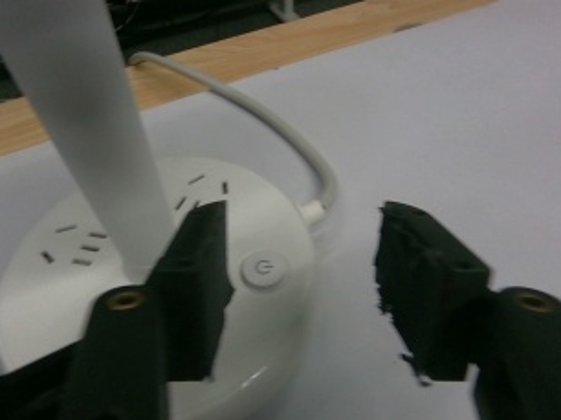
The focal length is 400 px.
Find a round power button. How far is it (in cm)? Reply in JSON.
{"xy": [263, 266], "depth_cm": 14.4}
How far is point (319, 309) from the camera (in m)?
0.17
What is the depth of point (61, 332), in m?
0.13
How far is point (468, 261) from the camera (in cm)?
7.4
